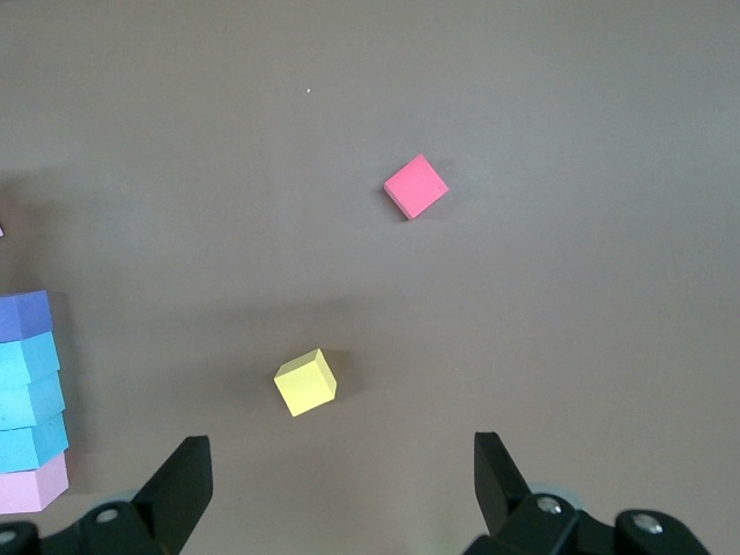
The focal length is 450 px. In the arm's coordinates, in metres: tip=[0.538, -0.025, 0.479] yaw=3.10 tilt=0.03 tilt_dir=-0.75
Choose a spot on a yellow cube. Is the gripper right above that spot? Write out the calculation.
Yellow cube: pixel (304, 380)
Where the gripper would land: (369, 288)
Offset right in the image ≈ -0.086 m
Offset up in the image ≈ -0.117 m
Image right, in the arm's axes = (cos(yaw), sin(yaw)) = (cos(3.10), sin(3.10)) = (-0.999, 0.042)
Image up, in the arm's axes = (-sin(yaw), cos(yaw)) = (-0.042, -0.999)
Move = offset right · image right + offset up · image up = -0.086 · (-0.999, 0.042) + (-0.117) · (-0.042, -0.999) = (0.091, 0.113) m
Goal = tip + move = (0.538, -0.025) + (0.091, 0.113) = (0.629, 0.088) m
Length of the move = √(0.091² + 0.113²) = 0.145 m
Lined up (within 0.02 m)? 0.145 ≥ 0.02, so no
